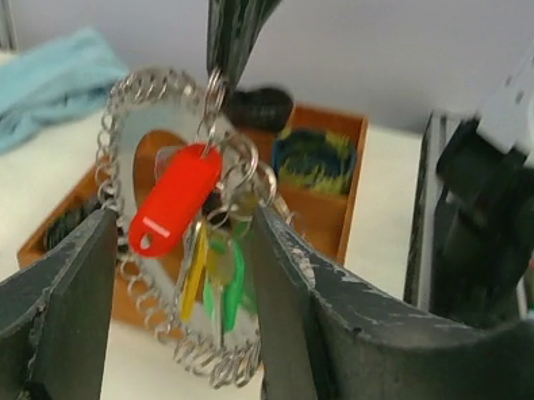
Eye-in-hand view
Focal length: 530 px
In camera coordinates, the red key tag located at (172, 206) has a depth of 19.5 cm.
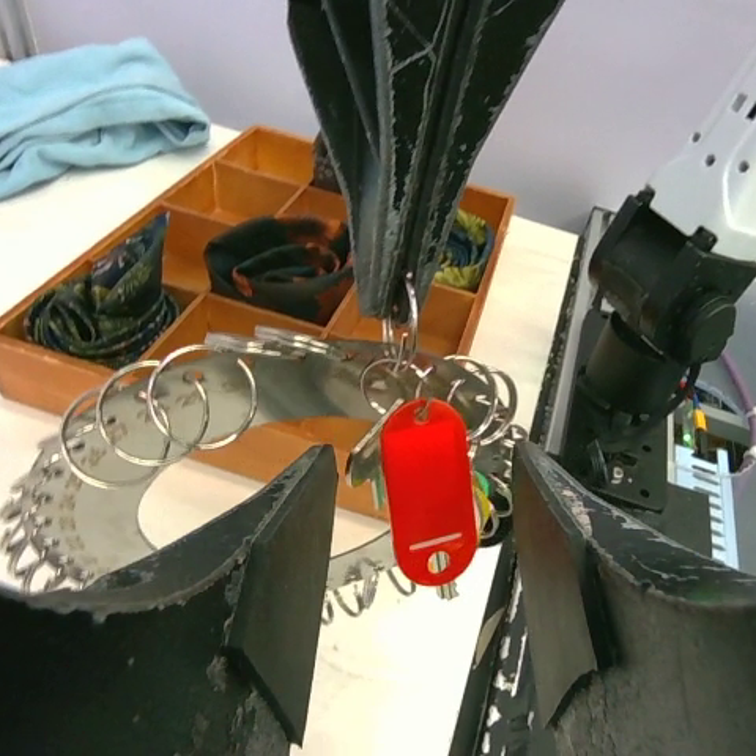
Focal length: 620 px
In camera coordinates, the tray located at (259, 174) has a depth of 51.6 cm.
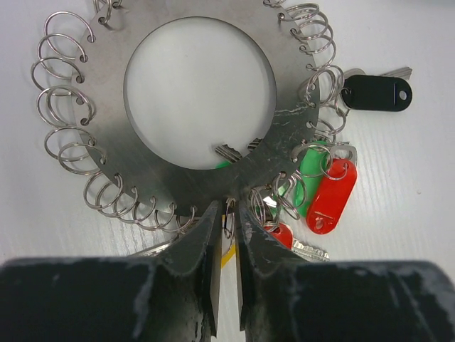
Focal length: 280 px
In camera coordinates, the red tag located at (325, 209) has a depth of 16.7 cm.
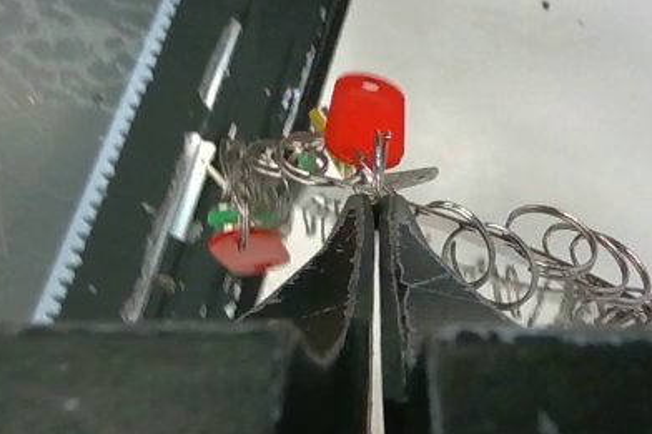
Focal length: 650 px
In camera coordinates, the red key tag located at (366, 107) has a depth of 17.0 cm.
